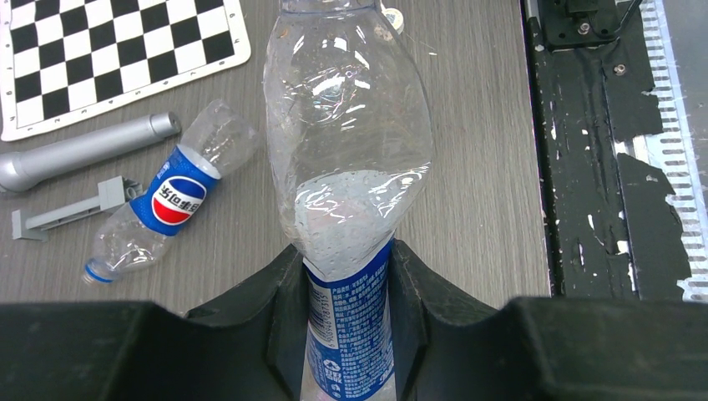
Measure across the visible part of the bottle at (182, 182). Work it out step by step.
Real size: about 21.9 cm
Edges: (94, 282), (240, 117)
Size in the image = sqrt((240 - 94)^2 + (282 - 117)^2) = 220 px
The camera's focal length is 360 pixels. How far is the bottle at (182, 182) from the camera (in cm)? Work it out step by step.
Depth = focal length * real size / size in the image = 360 * 21.9 / 220 = 35.8 cm
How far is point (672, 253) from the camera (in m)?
0.317
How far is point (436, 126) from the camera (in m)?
0.376
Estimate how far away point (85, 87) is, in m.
0.449
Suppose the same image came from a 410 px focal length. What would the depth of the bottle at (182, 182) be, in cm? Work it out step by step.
Depth = focal length * real size / size in the image = 410 * 21.9 / 220 = 40.8 cm
